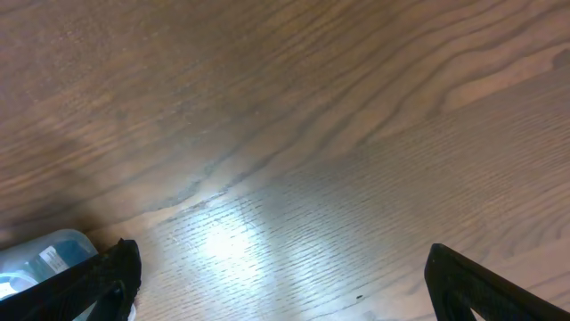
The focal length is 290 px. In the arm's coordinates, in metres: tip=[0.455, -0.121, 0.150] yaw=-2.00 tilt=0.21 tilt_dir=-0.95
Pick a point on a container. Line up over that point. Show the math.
Container: at (40, 257)
Where the gripper would land: (264, 155)
Offset right in the picture ≈ -0.166 m
Offset up in the picture ≈ -0.065 m
Picture right, in the arm's axes = (cos(yaw), sin(yaw)) = (cos(-2.00), sin(-2.00)) = (-0.416, -0.909)
Picture up, in the arm's axes = (-sin(yaw), cos(yaw)) = (0.909, -0.416)
Move = offset right × picture right + offset up × picture up = -0.166 × (-0.416, -0.909) + (-0.065) × (0.909, -0.416) = (0.010, 0.178) m
Target = tip + move = (0.455, -0.121) + (0.010, 0.178) = (0.465, 0.057) m
Distance to move = √(0.010² + 0.178²) = 0.178 m
Lined up before the move (within 0.02 m)? 0.178 ≥ 0.02, so no
